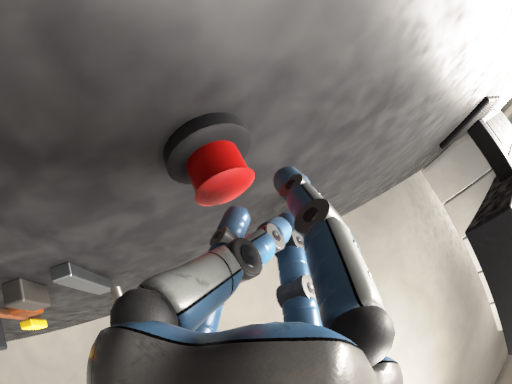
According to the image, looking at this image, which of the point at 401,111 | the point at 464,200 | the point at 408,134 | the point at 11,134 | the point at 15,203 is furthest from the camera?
the point at 464,200

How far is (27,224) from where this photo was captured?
0.375ft

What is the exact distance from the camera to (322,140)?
23.0 cm

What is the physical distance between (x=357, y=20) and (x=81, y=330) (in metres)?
1.407

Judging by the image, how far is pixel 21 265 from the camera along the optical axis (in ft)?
0.473

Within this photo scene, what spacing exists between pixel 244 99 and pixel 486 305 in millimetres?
2623

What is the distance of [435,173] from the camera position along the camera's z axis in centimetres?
115.1

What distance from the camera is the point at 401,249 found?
1.354 metres

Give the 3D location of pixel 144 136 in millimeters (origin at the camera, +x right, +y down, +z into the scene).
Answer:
(-62, -31, 120)

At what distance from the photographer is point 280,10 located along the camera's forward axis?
0.088 metres

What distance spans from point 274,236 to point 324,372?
0.078 metres

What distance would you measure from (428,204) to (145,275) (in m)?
2.060

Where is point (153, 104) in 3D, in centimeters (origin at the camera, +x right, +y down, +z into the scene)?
(-5.1, -4.4, 10.5)

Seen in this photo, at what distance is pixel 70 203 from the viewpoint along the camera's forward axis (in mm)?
127

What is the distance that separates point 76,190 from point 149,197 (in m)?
0.061

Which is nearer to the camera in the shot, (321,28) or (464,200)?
(321,28)

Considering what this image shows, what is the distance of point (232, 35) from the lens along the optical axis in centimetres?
9.1

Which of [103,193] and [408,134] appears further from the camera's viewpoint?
[408,134]

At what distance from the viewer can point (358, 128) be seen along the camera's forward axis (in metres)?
0.246

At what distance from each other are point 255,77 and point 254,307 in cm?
112.2

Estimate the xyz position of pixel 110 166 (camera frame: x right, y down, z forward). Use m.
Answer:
(-0.088, -0.015, 0.123)

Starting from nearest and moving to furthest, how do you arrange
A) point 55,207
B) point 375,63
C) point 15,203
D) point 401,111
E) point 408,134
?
point 15,203 < point 55,207 < point 375,63 < point 401,111 < point 408,134

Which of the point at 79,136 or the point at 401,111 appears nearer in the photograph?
the point at 79,136
